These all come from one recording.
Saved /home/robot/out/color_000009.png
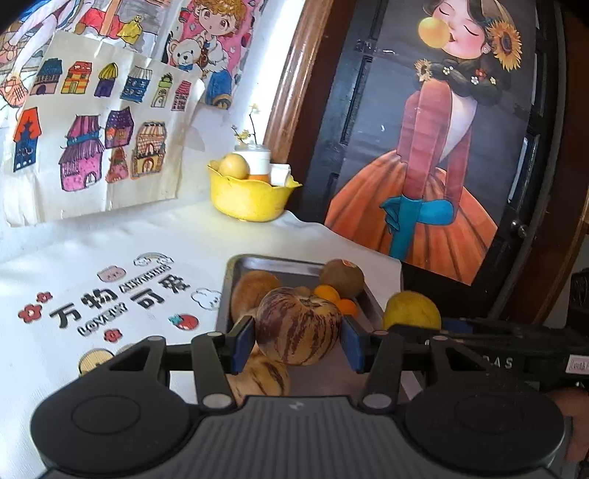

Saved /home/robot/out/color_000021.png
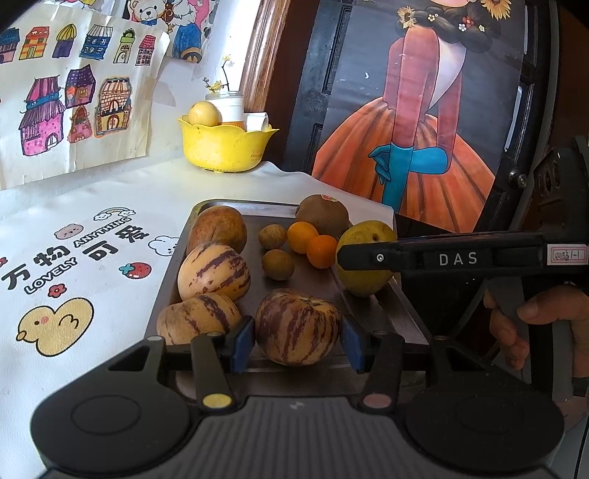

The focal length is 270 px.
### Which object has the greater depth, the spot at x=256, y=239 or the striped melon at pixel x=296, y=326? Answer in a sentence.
The spot at x=256, y=239, it's more distant.

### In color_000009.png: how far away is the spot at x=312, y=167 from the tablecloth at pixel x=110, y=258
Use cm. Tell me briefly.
Looks like 70.3 centimeters.

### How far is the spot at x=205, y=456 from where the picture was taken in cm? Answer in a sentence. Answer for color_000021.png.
It's roughly 4.0 centimeters from the lens.

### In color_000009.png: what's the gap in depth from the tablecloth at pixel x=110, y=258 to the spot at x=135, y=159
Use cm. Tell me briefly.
Just about 7.2 centimeters.

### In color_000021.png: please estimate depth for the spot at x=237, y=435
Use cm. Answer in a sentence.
That's 4.7 centimeters.

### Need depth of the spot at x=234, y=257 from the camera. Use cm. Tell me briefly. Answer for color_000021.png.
Around 18.0 centimeters.

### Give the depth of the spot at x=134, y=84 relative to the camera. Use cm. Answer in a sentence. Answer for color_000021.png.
The camera is 34.7 centimeters from the spot at x=134, y=84.

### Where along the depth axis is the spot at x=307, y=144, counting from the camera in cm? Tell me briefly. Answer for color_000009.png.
Roughly 77.9 centimeters from the viewpoint.

